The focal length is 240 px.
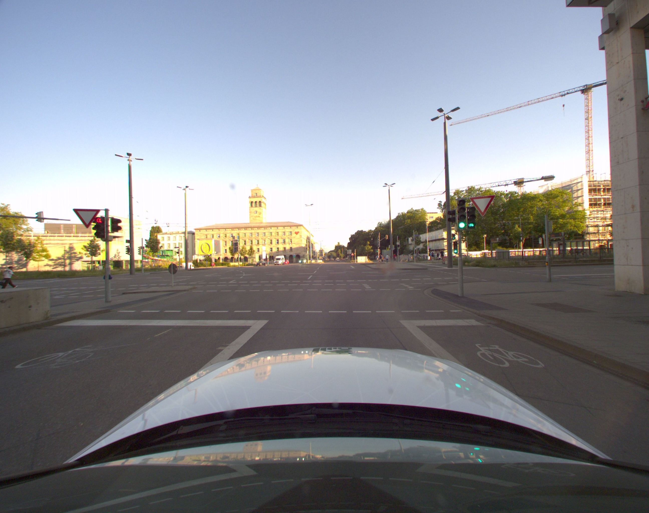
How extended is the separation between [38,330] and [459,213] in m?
12.3

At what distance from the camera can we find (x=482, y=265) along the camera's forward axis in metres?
24.4

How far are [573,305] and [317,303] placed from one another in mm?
7697

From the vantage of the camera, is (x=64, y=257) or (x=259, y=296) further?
(x=64, y=257)

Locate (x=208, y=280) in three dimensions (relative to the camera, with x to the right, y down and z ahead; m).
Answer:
(-9.62, 1.98, 19.42)

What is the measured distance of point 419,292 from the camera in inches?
423

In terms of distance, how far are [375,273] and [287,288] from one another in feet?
35.6

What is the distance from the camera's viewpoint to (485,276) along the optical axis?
632 inches

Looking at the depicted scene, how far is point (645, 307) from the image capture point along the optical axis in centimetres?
661

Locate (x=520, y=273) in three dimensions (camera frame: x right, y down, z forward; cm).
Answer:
(1392, 129, 1768)

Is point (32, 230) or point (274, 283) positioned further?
point (32, 230)

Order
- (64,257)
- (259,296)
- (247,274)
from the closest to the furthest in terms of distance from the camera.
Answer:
(259,296), (247,274), (64,257)

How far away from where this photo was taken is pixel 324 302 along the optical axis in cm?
847

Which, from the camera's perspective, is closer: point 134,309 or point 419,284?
point 134,309

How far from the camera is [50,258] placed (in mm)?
54127

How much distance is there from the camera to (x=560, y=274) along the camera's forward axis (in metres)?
16.1

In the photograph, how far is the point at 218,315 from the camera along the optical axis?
6.77 meters

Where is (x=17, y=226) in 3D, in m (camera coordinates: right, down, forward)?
(-93.07, -8.57, 72.47)

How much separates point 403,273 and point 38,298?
18.9 meters

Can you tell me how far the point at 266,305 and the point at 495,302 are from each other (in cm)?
747

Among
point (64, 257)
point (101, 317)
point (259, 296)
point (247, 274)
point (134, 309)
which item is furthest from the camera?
point (64, 257)

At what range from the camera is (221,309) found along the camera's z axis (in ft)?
24.9

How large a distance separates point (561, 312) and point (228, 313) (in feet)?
29.5
